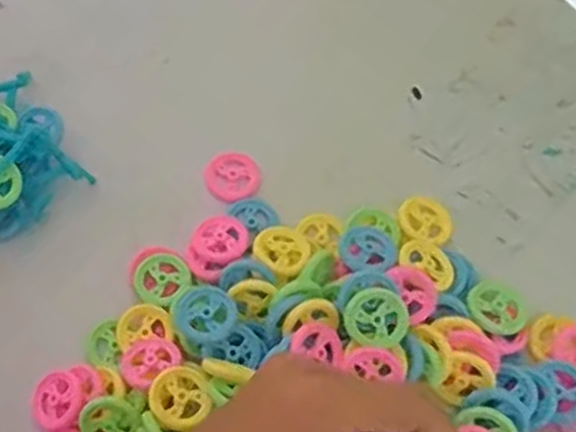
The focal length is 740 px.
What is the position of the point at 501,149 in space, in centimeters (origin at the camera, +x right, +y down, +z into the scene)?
(11.9, -3.8, 44.9)

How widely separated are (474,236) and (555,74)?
123 mm

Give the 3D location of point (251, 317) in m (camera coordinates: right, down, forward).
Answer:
(-0.019, 0.051, 0.371)

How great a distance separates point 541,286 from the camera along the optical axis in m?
0.413

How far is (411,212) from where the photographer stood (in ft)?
1.367

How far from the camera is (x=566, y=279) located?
41.7 centimetres

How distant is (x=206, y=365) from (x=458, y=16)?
0.918 feet

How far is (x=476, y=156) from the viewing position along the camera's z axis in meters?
0.445

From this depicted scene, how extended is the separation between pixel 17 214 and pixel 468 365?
24.6 centimetres

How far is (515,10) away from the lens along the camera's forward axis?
491 millimetres

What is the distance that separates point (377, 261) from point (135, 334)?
12.9cm

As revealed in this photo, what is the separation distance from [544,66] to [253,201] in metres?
0.197

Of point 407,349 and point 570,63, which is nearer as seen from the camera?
point 407,349

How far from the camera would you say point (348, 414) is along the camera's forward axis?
0.830 feet

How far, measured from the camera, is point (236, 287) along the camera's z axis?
36.8 centimetres

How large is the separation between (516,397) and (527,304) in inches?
2.16

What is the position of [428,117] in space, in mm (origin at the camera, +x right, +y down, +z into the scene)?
(80, -57, 454)

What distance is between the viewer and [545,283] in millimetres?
414

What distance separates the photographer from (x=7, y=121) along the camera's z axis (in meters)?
0.394

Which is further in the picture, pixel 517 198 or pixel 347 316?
pixel 517 198
